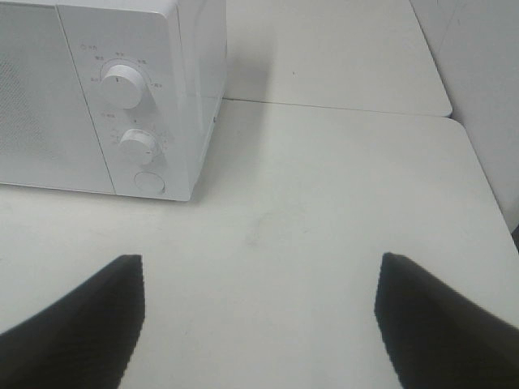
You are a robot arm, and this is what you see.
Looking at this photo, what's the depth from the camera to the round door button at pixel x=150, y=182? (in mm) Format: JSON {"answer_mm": 465}
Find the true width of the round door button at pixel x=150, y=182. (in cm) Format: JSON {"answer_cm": 3.3}
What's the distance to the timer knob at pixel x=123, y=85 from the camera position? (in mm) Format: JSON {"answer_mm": 360}
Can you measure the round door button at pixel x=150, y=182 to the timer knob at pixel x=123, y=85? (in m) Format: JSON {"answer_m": 0.137}
